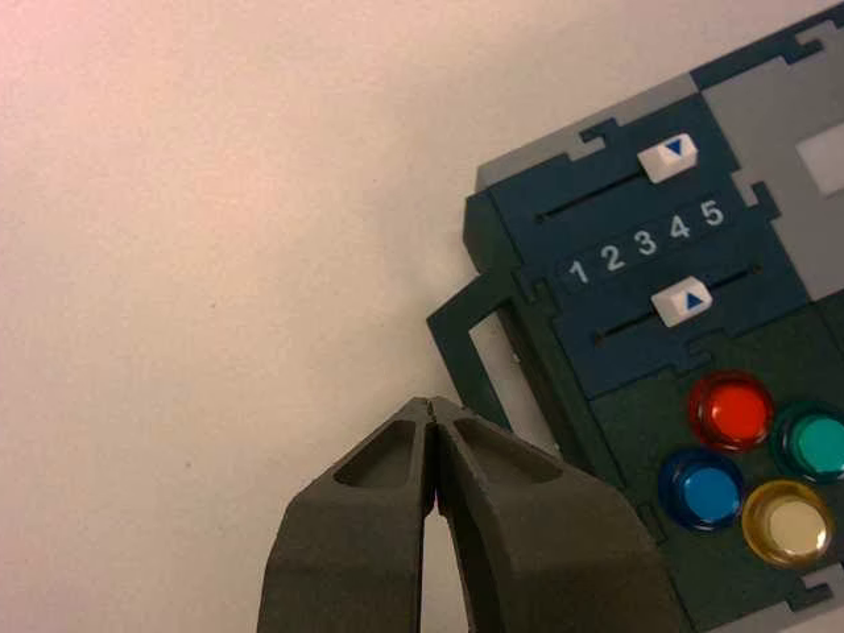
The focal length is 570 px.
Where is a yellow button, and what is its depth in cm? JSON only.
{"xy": [791, 524], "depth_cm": 21.4}
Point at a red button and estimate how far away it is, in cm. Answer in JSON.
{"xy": [739, 412], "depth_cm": 21.9}
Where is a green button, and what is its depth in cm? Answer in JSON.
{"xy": [822, 446], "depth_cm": 21.5}
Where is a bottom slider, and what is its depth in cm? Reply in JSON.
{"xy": [682, 302], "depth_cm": 21.9}
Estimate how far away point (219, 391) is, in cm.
33.5
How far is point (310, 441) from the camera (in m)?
0.328
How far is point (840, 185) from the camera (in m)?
0.232
